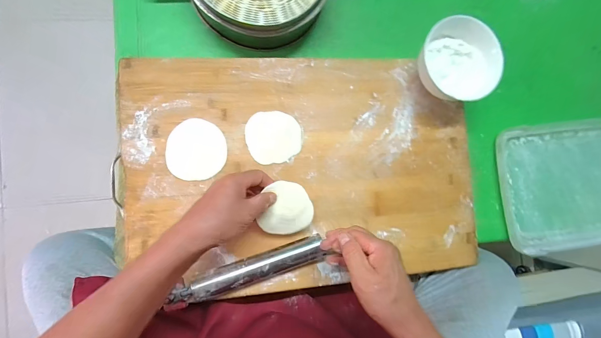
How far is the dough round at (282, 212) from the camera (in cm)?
41.2
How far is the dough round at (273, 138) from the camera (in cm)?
45.6
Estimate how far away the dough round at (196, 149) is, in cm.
43.6
